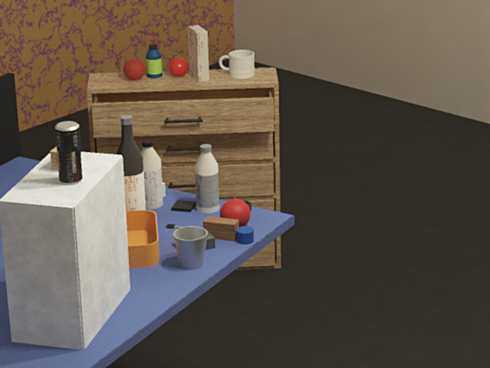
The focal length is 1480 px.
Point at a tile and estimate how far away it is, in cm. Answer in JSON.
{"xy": [184, 205], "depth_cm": 403.3}
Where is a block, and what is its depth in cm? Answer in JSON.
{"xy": [221, 228], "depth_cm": 383.1}
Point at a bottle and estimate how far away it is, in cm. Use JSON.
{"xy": [151, 175], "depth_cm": 400.4}
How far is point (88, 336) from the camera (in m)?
3.34
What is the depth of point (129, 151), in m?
3.85
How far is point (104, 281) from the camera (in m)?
3.41
